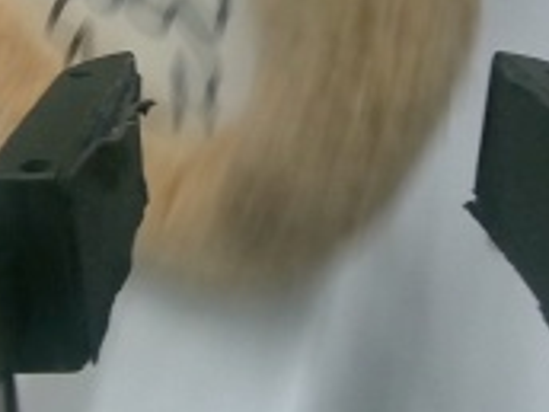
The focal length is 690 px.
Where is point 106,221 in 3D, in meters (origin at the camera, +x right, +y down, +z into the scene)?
(-0.021, 0.002, 0.088)

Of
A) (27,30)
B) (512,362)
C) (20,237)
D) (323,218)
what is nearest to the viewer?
(20,237)

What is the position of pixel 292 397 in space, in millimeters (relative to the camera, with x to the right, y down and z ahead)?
(4, 39, 147)

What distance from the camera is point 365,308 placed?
15.6cm

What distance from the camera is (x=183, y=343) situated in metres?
0.154

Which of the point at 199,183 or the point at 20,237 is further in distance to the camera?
the point at 199,183

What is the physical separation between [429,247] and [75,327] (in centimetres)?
9.9

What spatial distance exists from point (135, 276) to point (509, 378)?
3.32 inches

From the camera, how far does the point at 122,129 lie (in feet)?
0.301

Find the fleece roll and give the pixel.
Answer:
(295, 75)

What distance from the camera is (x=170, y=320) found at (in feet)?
0.515

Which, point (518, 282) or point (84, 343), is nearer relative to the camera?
point (84, 343)

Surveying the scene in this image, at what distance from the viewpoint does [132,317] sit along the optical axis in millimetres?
158

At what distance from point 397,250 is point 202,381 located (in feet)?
0.173

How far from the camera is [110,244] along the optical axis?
0.090 m

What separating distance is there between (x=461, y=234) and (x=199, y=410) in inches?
2.79

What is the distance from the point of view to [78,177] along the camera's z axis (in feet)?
0.257

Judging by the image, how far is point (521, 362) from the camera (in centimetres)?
14.8
